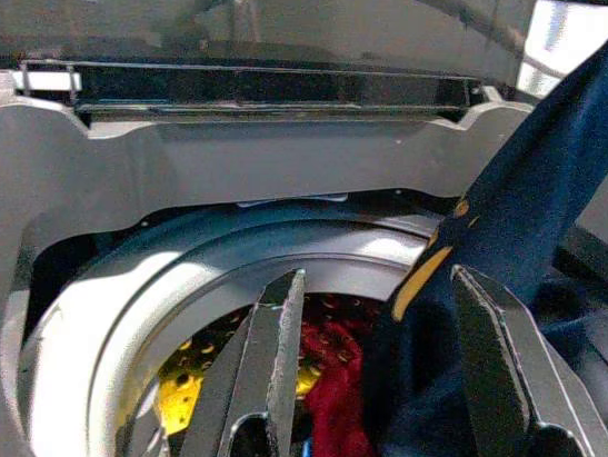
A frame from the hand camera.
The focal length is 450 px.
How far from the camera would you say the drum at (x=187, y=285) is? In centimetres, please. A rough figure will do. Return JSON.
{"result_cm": 40}
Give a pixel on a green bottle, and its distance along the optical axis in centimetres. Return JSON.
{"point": null, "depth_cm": null}
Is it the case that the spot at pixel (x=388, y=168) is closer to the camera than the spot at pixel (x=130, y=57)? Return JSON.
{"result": false}
